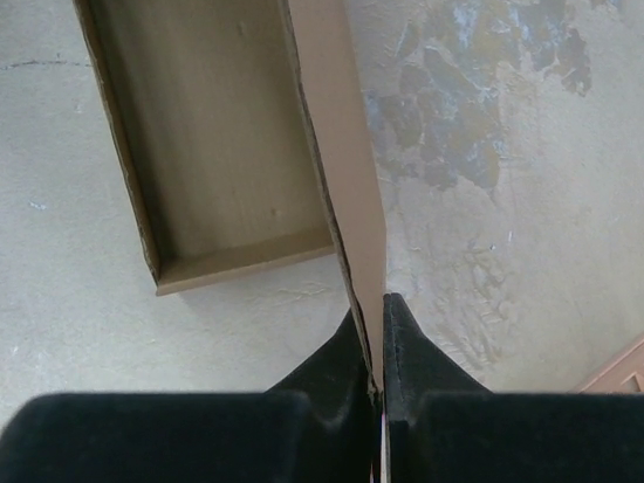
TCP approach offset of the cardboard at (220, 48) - 5.2 inches
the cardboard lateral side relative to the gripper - Left
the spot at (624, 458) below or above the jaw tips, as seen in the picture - Below
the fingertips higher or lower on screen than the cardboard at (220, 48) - Lower
